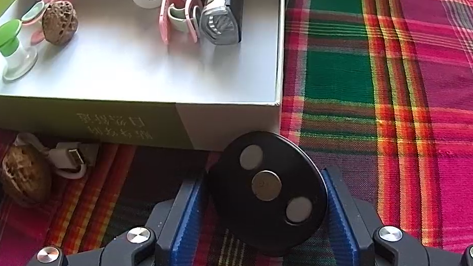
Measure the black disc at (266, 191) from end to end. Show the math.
Physical size ≈ 4.5 cm
Edge pixels: (222, 153), (314, 232)
Size in pixels = √((314 − 222)² + (232 − 153)²) = 121 px
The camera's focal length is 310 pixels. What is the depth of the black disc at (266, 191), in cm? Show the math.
Distance = focal length × physical size ÷ size in pixels = 310 × 4.5 ÷ 121 = 11.5 cm
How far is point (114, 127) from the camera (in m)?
0.13
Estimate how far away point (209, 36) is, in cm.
17.5
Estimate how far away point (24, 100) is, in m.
0.12
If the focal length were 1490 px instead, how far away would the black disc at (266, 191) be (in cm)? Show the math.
Distance = focal length × physical size ÷ size in pixels = 1490 × 4.5 ÷ 121 = 55.4 cm
